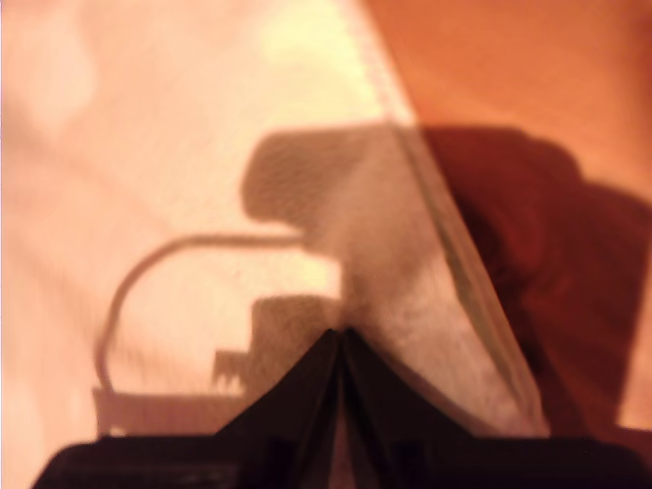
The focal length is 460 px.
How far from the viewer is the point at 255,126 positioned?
14.1cm

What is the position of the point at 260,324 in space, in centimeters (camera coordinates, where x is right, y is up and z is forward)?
(-2.1, -2.4, 13.6)

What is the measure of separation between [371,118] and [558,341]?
0.252 ft

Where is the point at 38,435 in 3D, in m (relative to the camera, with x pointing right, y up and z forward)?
(-0.099, -0.065, 0.157)

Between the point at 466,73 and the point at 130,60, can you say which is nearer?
the point at 466,73

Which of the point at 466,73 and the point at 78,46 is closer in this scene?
the point at 466,73

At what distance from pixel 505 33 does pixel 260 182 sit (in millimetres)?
78

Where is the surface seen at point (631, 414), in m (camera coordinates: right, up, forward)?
(0.071, -0.041, 0.111)

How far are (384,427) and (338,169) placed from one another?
0.245 feet

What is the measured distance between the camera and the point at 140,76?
155mm

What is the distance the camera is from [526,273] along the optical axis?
0.12 meters

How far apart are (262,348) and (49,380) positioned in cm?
8.1

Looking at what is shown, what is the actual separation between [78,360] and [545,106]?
162 millimetres

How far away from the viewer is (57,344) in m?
0.16

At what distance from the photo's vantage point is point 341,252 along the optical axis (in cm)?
13.0

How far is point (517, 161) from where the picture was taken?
0.12m

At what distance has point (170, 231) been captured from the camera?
148 mm

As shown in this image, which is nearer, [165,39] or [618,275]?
[618,275]

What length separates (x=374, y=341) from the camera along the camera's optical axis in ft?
0.41

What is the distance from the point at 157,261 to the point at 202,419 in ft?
0.17

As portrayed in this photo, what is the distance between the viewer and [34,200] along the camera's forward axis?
0.546 feet
